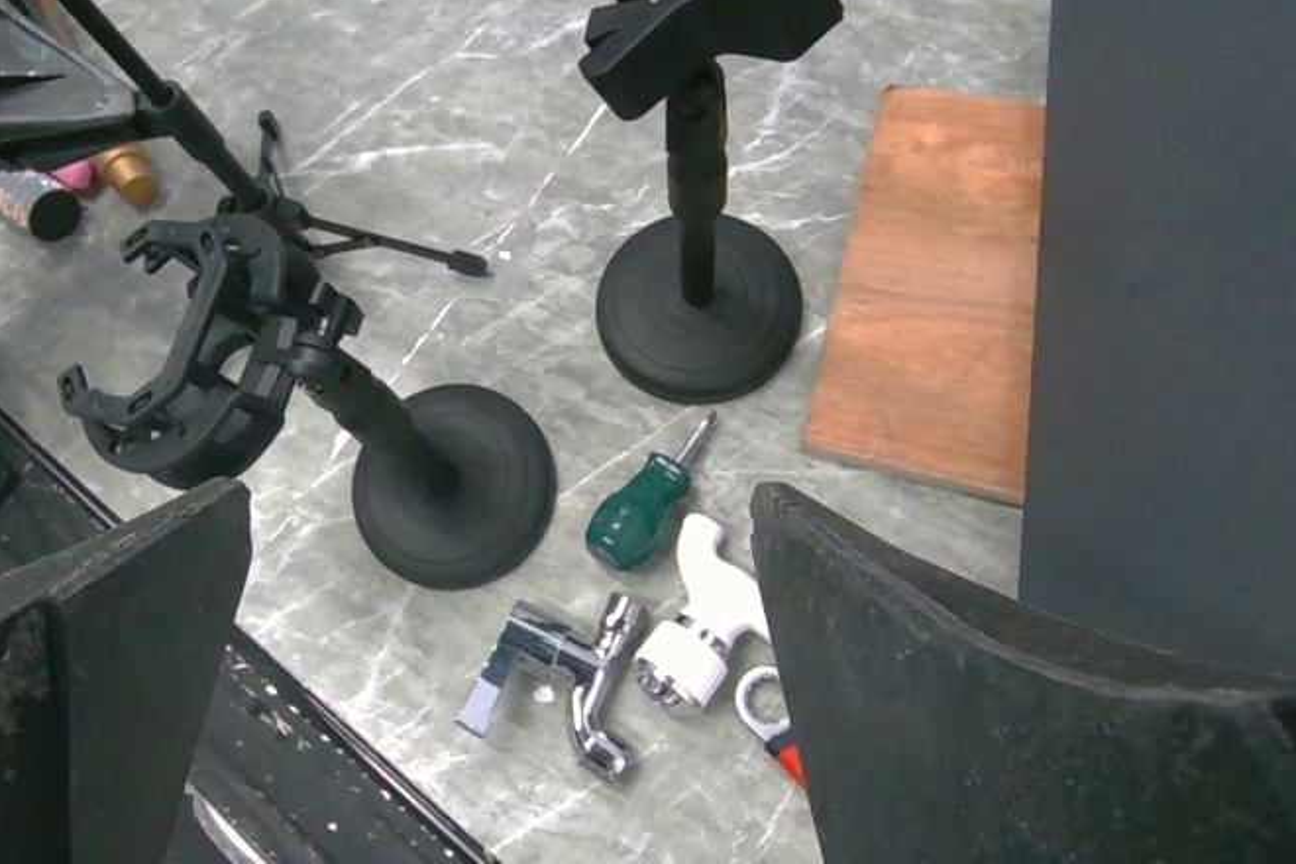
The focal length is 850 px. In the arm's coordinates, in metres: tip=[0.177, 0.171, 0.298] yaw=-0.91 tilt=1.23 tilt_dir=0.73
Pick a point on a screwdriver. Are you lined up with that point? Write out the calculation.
Screwdriver: pixel (625, 529)
Spot straight below the gripper: (633, 626)
Error right in the picture ~ 0.000 m
Error up in the picture ~ 0.043 m
Picture right, in the arm's axes = (cos(yaw), sin(yaw)) = (cos(-0.91), sin(-0.91)) = (0.614, -0.790)
Picture up, in the arm's axes = (-sin(yaw), cos(yaw)) = (0.790, 0.614)
Move = error right * picture right + error up * picture up = 0.000 * (0.614, -0.790) + 0.043 * (0.790, 0.614) = (0.034, 0.026) m
New position = tip + move = (0.177, 0.171) + (0.034, 0.026) = (0.211, 0.197) m
Length of the move = sqrt(0.034**2 + 0.026**2) = 0.043 m
Lined up (within 0.02 m)? 0.043 >= 0.02, so no
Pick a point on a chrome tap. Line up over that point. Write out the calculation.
Chrome tap: pixel (539, 643)
Spot straight below the gripper: (633, 626)
Error right in the picture ~ -0.044 m
Error up in the picture ~ -0.008 m
Picture right, in the arm's axes = (cos(yaw), sin(yaw)) = (cos(-0.91), sin(-0.91)) = (0.614, -0.790)
Picture up, in the arm's axes = (-sin(yaw), cos(yaw)) = (0.790, 0.614)
Move = error right * picture right + error up * picture up = -0.044 * (0.614, -0.790) + (-0.008) * (0.790, 0.614) = (-0.033, 0.030) m
New position = tip + move = (0.177, 0.171) + (-0.033, 0.030) = (0.144, 0.201) m
Length of the move = sqrt((-0.033)**2 + 0.030**2) = 0.045 m
Lined up to begin with (within 0.02 m)? 0.045 >= 0.02, so no
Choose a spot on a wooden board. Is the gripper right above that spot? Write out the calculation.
Wooden board: pixel (925, 372)
Spot straight below the gripper: (633, 626)
Error right in the picture ~ 0.150 m
Error up in the picture ~ 0.119 m
Picture right, in the arm's axes = (cos(yaw), sin(yaw)) = (cos(-0.91), sin(-0.91)) = (0.614, -0.790)
Picture up, in the arm's axes = (-sin(yaw), cos(yaw)) = (0.790, 0.614)
Move = error right * picture right + error up * picture up = 0.150 * (0.614, -0.790) + 0.119 * (0.790, 0.614) = (0.186, -0.045) m
New position = tip + move = (0.177, 0.171) + (0.186, -0.045) = (0.363, 0.126) m
Length of the move = sqrt(0.186**2 + (-0.045)**2) = 0.191 m
Lined up (within 0.02 m)? 0.191 >= 0.02, so no
